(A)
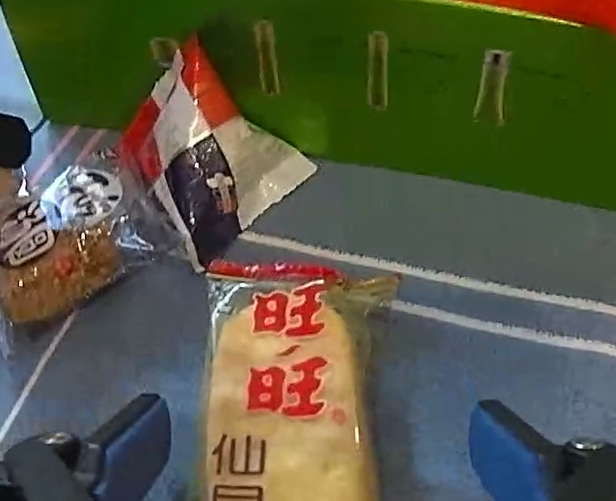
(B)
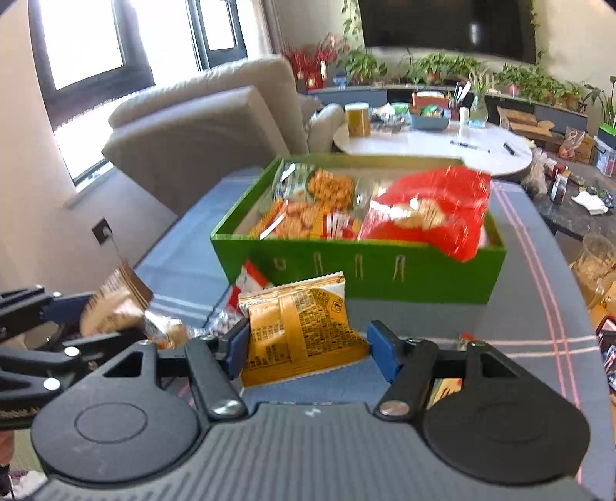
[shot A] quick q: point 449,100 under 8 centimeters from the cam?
No
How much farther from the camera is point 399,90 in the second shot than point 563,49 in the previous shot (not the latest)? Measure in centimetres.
182.2 centimeters
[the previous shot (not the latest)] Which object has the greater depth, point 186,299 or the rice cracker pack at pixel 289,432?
Point 186,299
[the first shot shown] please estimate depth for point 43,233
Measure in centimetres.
Around 18.7 centimeters
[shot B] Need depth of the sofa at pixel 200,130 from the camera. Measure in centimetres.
Around 57.6 centimeters
